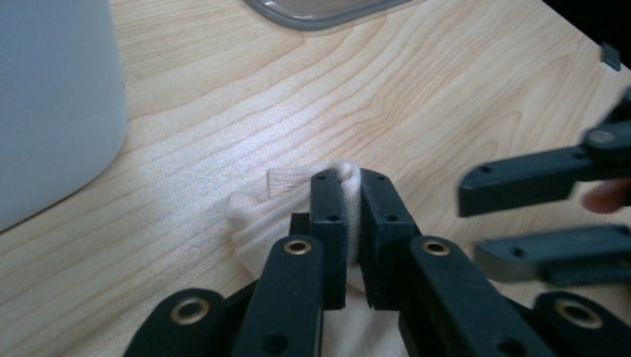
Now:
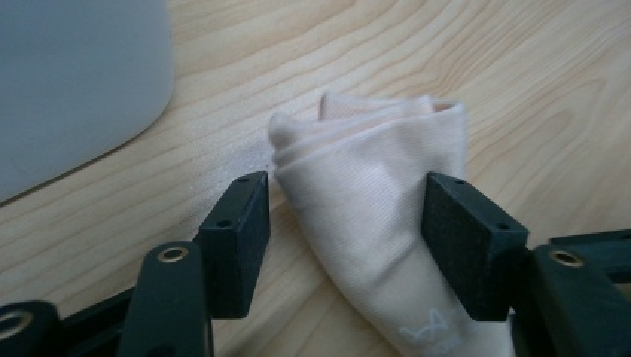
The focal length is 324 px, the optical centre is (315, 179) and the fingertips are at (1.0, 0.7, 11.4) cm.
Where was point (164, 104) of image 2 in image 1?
[117, 151]
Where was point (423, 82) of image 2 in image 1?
[369, 118]
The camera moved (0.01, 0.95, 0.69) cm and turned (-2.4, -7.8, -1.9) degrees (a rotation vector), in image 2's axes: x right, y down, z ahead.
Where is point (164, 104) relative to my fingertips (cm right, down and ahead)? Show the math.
Same point in image 1: (117, 151)
Lens distortion: small
With the camera's turn undone = (117, 151) rotated by (2.4, 7.8, 1.9) degrees = (174, 134)
Disparity in y = 134 − 104 = 30 px
Pixels from centre = 134 − 179 = -45 px
Depth = (focal length × move down − pixels from centre × move ahead) / disparity = (324 × 0.95 − (-45) × 0.69) / 30 = (307.8 − (-31.05)) / 30 = 338.85 / 30 = 11.3 cm
Right of the camera = (x − centre x) × depth / focal length = (164 − 315) × 11.3 / 324 = -5.3 cm
Down from the camera = (y − centre y) × depth / focal length = (104 − 179) × 11.3 / 324 = -2.6 cm
Offset = (right, down, depth) − fingertips = (-5.3, -2.6, 11.3) − (1.0, 0.7, 11.4) = (-6.3, -3.3, -0.1) cm
Would closing now pinch that exact spot? no
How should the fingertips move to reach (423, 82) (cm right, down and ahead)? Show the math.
Same point in image 1: (369, 118)
Lens distortion: small
With the camera's turn undone = (369, 118) rotated by (2.4, 7.8, 1.9) degrees = (419, 104)
Disparity in y = 104 − 82 = 22 px
Pixels from centre = 104 − 179 = -75 px
Depth = (focal length × move down − pixels from centre × move ahead) / disparity = (324 × 0.95 − (-75) × 0.69) / 22 = (307.8 − (-51.75)) / 22 = 359.55 / 22 = 16.3 cm
Right of the camera = (x − centre x) × depth / focal length = (423 − 315) × 16.3 / 324 = 5.4 cm
Down from the camera = (y − centre y) × depth / focal length = (82 − 179) × 16.3 / 324 = -4.9 cm
Offset = (right, down, depth) − fingertips = (5.4, -4.9, 16.3) − (1.0, 0.7, 11.4) = (4.4, -5.6, 4.9) cm
Would closing now pinch that exact spot? no
